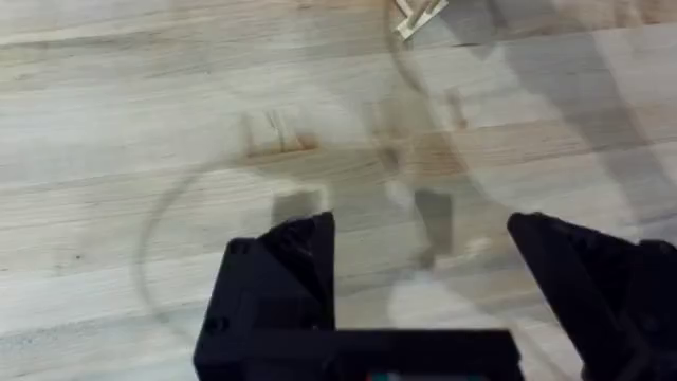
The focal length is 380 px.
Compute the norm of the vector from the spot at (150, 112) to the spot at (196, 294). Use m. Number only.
0.189
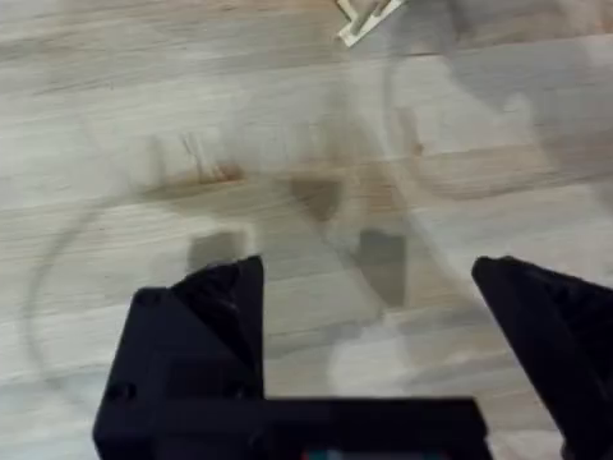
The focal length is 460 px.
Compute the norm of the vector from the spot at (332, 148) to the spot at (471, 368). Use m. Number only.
0.239
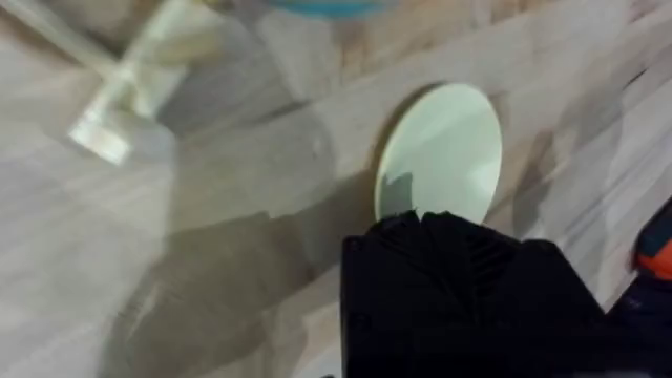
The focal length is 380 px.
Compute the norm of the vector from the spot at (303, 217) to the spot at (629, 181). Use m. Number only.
0.460
